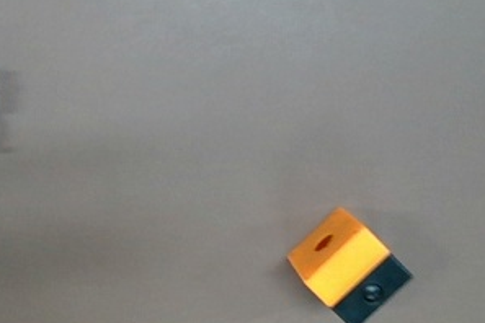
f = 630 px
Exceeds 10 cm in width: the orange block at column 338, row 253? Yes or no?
No.

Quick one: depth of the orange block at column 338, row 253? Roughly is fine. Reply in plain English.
Seen from the camera, the orange block at column 338, row 253 lies at a depth of 0.54 m.

